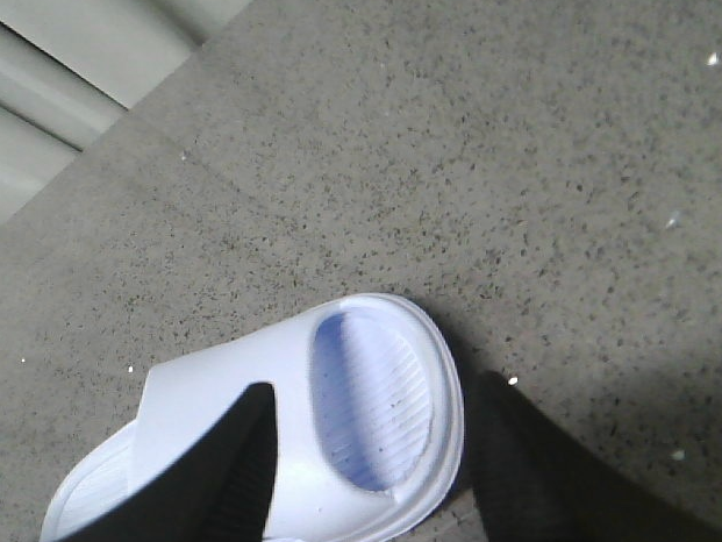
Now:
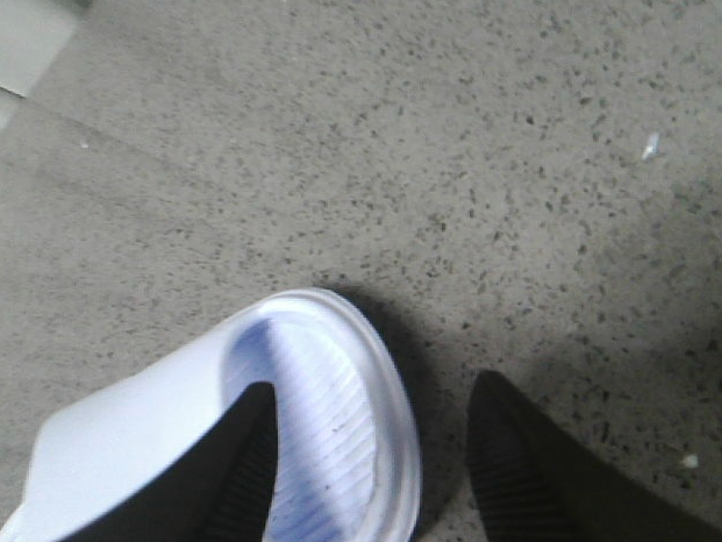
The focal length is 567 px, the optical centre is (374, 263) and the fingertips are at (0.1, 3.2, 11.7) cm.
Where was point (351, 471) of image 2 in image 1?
[404, 436]
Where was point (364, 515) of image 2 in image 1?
[416, 464]
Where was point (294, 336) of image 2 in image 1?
[366, 328]
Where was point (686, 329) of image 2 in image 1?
[685, 356]
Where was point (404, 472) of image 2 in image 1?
[451, 436]
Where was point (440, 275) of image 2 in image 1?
[491, 297]
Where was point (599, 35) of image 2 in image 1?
[642, 132]
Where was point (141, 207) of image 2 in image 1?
[231, 215]
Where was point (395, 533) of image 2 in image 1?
[438, 484]
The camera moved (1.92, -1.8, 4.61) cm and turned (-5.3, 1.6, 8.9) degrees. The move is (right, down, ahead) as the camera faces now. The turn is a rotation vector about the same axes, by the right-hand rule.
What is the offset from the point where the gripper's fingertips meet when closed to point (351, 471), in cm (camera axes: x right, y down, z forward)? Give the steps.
Same point in image 1: (404, 436)
Lens distortion: small
With the camera's turn undone = (404, 436) rotated by (5.3, -1.6, -8.9) degrees = (409, 375)
Shift in y = 375 - 471 = -96 px
Pixels from centre = 375 - 263 = 112 px
Depth = (focal length × move down - pixels from centre × move ahead) / shift = (567 × (-1.8) - 112 × 4.61) / (-96) = (-1020.6 - 516.32) / (-96) = -1536.92 / (-96) = 16.0 cm
Right of the camera = (x - centre x) × depth / focal length = (351 - 374) × 16.0 / 567 = -0.6 cm
Down from the camera = (y - centre y) × depth / focal length = (471 - 263) × 16.0 / 567 = 5.9 cm
Offset = (right, down, depth) - fingertips = (-0.6, 5.9, 16.0) - (0.1, 3.2, 11.7) = (-0.7, 2.7, 4.3) cm
Between the fingers? no
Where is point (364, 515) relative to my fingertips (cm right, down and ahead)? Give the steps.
Same point in image 1: (416, 464)
Lens distortion: small
With the camera's turn undone = (416, 464) rotated by (5.3, -1.6, -8.9) degrees = (425, 399)
Shift in y = 399 - 515 = -116 px
Pixels from centre = 399 - 263 = 136 px
Depth = (focal length × move down - pixels from centre × move ahead) / shift = (567 × (-1.8) - 136 × 4.61) / (-116) = (-1020.6 - 626.96) / (-116) = -1647.56 / (-116) = 14.2 cm
Right of the camera = (x - centre x) × depth / focal length = (364 - 374) × 14.2 / 567 = -0.3 cm
Down from the camera = (y - centre y) × depth / focal length = (515 - 263) × 14.2 / 567 = 6.3 cm
Offset = (right, down, depth) - fingertips = (-0.3, 6.3, 14.2) - (0.1, 3.2, 11.7) = (-0.4, 3.1, 2.5) cm
Between the fingers? no
